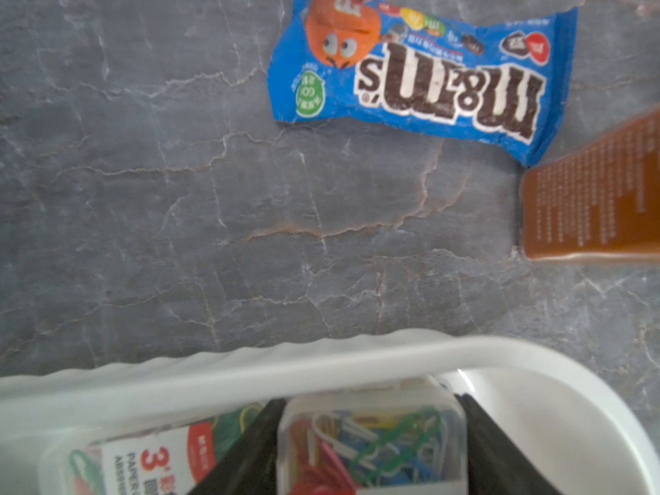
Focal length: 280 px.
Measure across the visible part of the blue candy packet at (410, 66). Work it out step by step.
Real span ≈ 12.9 cm
Edge pixels: (275, 48), (568, 89)
Apparent span = √((568 − 275)² + (89 − 48)²) = 296 px
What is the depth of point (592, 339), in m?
0.139
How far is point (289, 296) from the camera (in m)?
0.121
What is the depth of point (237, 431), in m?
0.092
